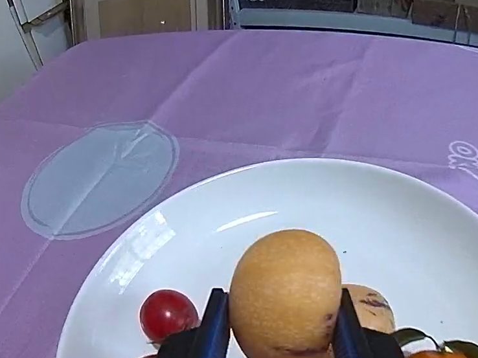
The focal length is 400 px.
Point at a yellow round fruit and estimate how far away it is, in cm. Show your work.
Position in the image: (285, 286)
Edge pixels: (229, 302), (339, 302)
Apparent span = 339 - 229 = 110 px
Actual span ≈ 3.1 cm
Distance from the camera = focal length · actual span / apparent span = 400 · 3.1 / 110 = 11.3 cm
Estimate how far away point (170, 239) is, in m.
0.245
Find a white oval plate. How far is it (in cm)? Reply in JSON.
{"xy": [401, 236], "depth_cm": 23.8}
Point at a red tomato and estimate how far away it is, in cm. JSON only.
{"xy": [167, 313], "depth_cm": 19.7}
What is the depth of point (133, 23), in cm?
119.5
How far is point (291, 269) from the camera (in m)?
0.106
